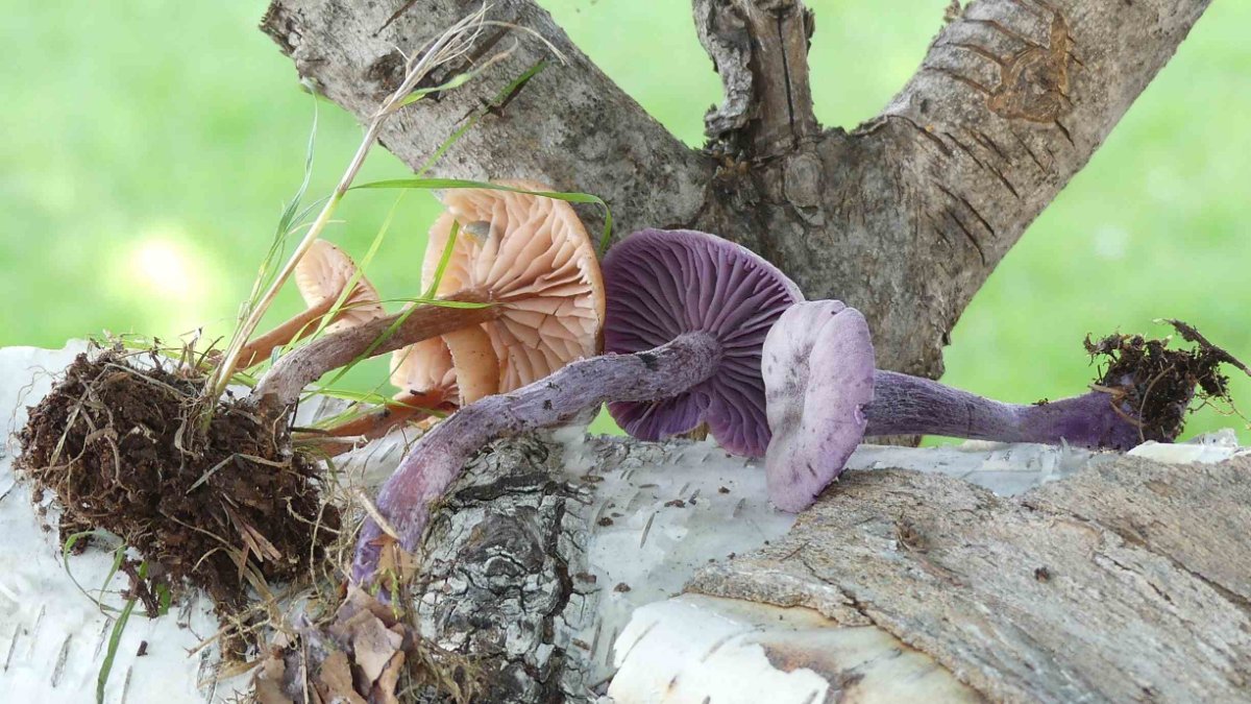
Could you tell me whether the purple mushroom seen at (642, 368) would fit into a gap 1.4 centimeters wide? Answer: no
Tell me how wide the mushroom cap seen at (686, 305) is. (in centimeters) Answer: 4.3 centimeters
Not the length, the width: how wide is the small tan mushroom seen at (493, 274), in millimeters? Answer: 38 millimeters
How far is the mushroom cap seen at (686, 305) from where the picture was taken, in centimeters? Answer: 30.2 centimeters
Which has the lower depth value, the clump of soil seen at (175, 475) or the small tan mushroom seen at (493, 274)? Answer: the clump of soil
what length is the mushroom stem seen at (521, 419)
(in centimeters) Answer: 6.8 centimeters
